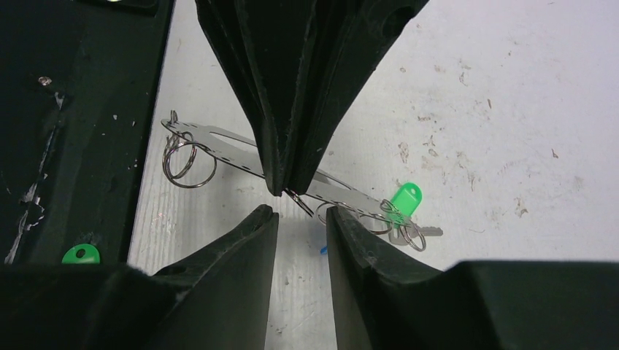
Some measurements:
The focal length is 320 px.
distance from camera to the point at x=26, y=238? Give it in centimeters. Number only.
20.6
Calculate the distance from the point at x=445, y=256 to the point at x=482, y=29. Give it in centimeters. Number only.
31.1
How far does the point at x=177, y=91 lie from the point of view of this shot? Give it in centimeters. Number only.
27.3
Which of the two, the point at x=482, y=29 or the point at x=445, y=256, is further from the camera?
point at x=482, y=29
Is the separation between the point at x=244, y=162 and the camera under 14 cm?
no
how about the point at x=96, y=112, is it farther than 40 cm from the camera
no
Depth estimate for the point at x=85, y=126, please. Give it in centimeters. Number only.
24.1
